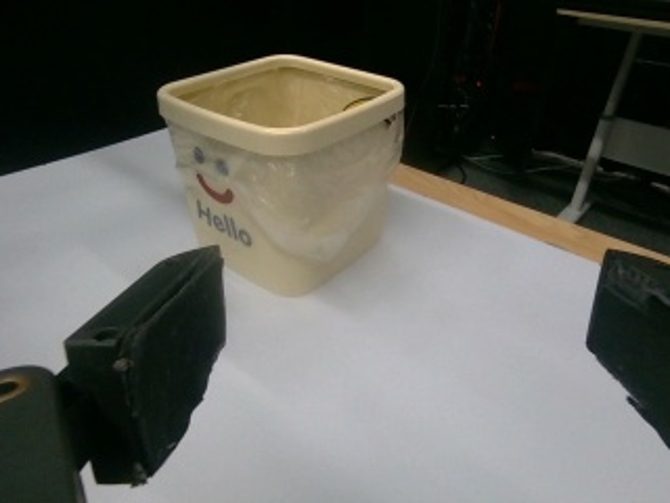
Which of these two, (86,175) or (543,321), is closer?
(543,321)

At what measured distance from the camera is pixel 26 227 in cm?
47.0

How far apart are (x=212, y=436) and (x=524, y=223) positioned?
41.9 cm

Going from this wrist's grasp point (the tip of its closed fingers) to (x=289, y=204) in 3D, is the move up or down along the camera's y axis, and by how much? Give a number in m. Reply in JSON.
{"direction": "up", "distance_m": 0.040}

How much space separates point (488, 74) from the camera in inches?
82.02

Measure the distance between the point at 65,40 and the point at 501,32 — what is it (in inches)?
72.47

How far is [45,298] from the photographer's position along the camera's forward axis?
384mm

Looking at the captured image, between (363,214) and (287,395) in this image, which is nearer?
(287,395)

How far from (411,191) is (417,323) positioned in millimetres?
270

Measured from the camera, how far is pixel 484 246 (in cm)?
45.3

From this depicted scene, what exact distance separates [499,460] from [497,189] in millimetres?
1885

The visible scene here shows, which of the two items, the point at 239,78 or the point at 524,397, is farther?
the point at 239,78

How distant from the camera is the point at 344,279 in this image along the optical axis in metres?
0.408

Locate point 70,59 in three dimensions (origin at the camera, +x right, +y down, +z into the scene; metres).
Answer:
(-0.387, -0.282, 0.687)

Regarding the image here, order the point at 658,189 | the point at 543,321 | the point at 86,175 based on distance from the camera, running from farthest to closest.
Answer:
the point at 658,189 → the point at 86,175 → the point at 543,321

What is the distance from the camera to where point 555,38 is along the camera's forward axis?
181.6 centimetres

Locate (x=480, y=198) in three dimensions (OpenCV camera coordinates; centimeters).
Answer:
(19.0, -6.9, 58.1)

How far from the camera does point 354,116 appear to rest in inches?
12.90

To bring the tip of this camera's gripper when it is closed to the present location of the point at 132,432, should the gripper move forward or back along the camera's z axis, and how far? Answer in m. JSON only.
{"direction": "back", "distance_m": 0.045}

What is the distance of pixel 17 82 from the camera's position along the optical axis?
2.085ft

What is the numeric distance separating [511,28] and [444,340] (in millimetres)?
2020

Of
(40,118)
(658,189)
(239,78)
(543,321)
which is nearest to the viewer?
(543,321)

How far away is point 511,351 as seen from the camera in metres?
0.340

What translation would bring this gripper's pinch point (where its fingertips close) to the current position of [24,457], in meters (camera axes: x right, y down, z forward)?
(-0.049, 0.016, -0.061)

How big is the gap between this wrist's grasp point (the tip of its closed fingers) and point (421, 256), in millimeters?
335

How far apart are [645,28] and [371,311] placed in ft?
3.819

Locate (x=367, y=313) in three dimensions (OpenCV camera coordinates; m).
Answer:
(0.027, 0.051, 0.373)
